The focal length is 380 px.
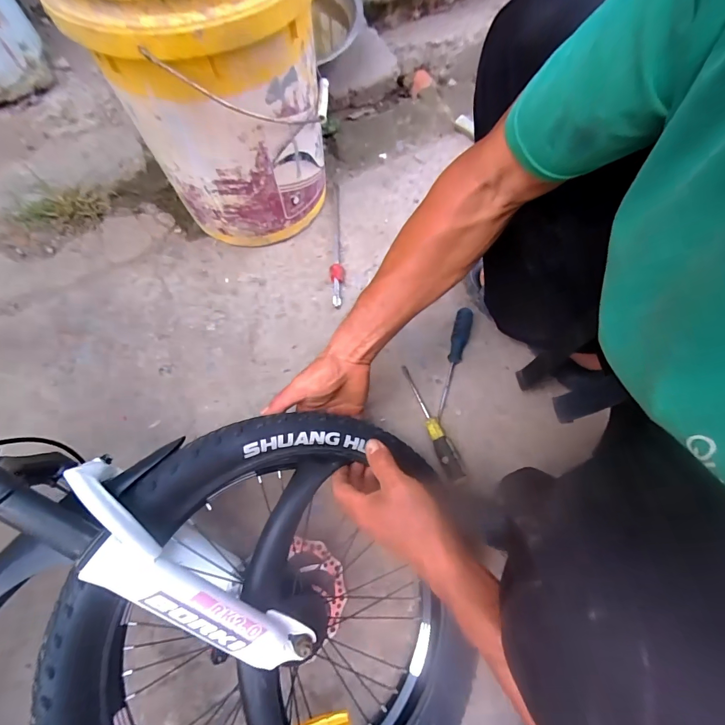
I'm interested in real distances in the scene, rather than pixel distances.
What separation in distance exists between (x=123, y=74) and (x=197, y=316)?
1.088 feet

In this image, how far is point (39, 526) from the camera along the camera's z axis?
304 mm

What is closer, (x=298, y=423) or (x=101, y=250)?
(x=298, y=423)

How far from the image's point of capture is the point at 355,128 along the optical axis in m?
0.840

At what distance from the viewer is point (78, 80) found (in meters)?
0.849

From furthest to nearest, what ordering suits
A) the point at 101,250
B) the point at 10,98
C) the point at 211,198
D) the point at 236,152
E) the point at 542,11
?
the point at 10,98
the point at 101,250
the point at 211,198
the point at 236,152
the point at 542,11

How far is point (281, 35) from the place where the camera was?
0.421m

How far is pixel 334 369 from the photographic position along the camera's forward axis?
444 millimetres

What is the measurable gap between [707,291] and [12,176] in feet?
3.486

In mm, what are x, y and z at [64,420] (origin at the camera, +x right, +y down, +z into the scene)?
(-458, 89, 581)

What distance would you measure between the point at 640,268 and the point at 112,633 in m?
0.543

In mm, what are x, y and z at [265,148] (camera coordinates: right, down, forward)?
(-136, -299, 528)

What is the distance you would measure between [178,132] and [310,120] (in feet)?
0.599

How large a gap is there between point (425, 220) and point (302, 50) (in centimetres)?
30.6

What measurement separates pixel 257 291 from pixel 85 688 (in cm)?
53.7

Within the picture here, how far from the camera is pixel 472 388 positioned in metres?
0.618

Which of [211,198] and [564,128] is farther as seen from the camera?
[211,198]

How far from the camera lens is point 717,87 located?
0.190 meters

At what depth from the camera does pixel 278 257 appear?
691 millimetres

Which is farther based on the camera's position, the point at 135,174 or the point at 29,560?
the point at 135,174

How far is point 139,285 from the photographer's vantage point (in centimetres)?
66.5

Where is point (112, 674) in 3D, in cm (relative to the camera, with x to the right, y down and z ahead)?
(-23.3, 29.1, 35.4)

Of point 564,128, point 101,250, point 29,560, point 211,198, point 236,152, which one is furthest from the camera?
point 101,250
